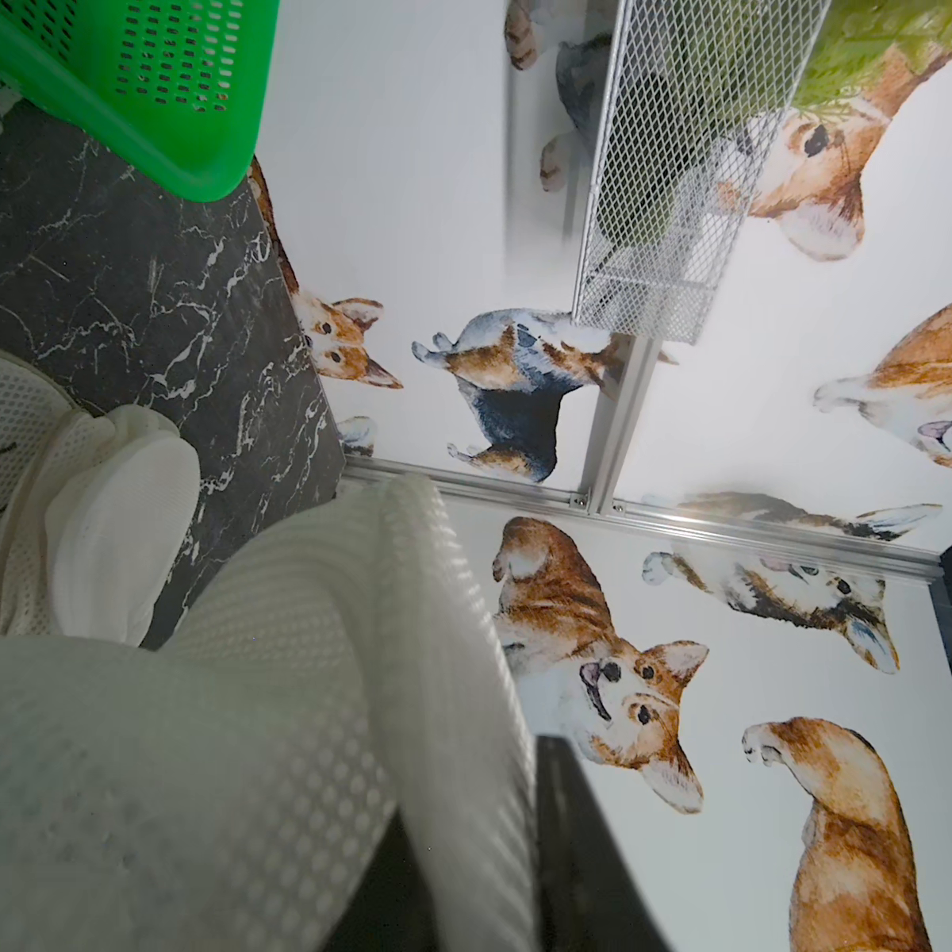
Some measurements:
How far must the end effector move forward until its tips are level with the green basket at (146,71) (cm)? A rough figure will do. Digits only. Answer: 35
what correction lines the end effector up with the green basket? horizontal and vertical
Report lengths in cm. A rough figure will do. Digits only. Positive means right and down. Answer: (-23, -15)
